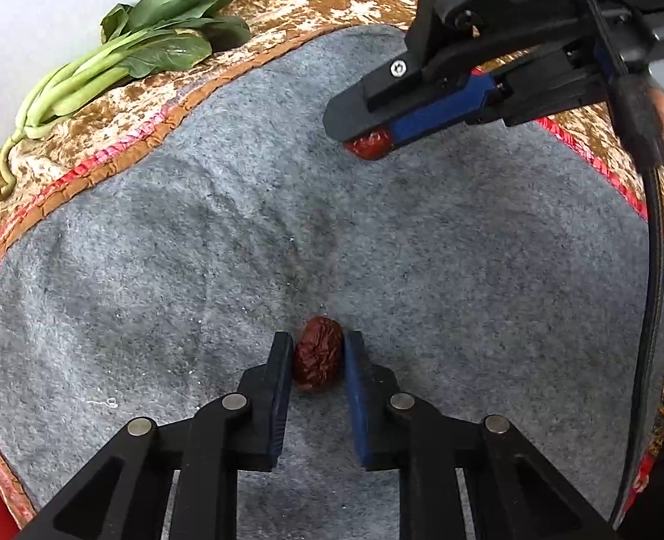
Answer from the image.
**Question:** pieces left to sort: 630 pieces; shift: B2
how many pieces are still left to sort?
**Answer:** 630 pieces

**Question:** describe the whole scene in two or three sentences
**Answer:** Two black grippers with blue on their fingers are working over a grey felt-like mat, one with a wrinkled dark-red dried fruit between its fingers and the other holding a reddish piece. The mat has a brown and red trim and lies on a brown-and-cream patterned fabric. Some leafy greens with pale green stems are at the top left.

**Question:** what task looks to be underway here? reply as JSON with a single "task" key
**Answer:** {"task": "picking up wrinkled dark-red dried fruit with grippers"}

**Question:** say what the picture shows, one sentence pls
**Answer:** A black gripper has its two fingers around a wrinkled dark-red dried fruit over a grey felt-like surface, with another gripper holding a reddish item at the upper right.

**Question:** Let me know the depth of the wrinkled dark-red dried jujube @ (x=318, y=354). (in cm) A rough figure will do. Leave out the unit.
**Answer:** 11

